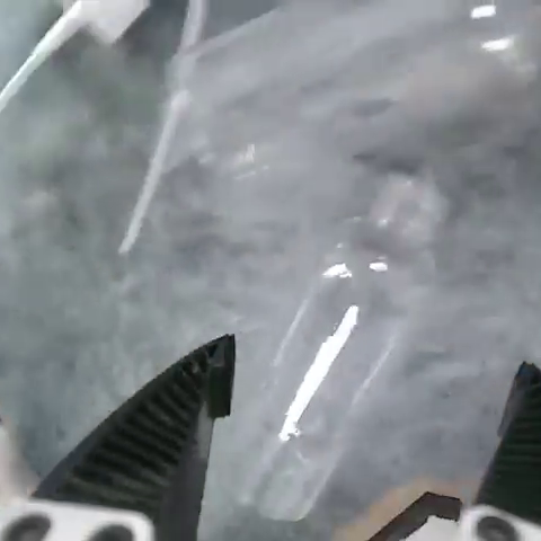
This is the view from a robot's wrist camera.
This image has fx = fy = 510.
How far is the bare bottle located at (336, 327) from where the picture was taken?
Options: 18 centimetres | 36 centimetres
18 centimetres
The length of the bare bottle located at (336, 327) is what?
Options: 14 centimetres | 26 centimetres | 47 centimetres
14 centimetres
Determine whether the bare bottle located at (336, 327) is narrower than 2 centimetres.
Options: Yes | No
No
